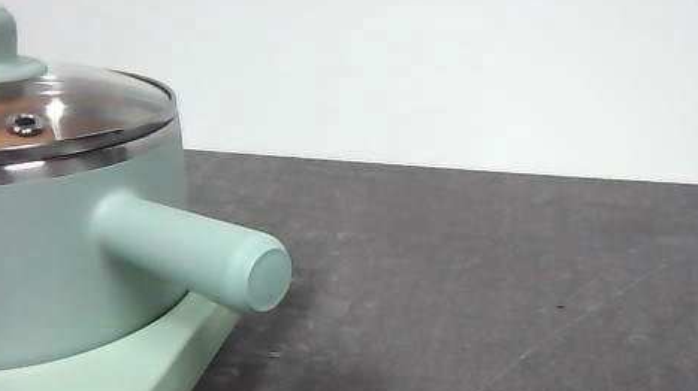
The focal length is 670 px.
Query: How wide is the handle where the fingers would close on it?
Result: 0.028 m.
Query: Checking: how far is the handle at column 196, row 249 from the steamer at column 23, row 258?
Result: 0.074 m.
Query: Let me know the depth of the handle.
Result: 0.252 m.
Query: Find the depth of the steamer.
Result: 0.265 m.
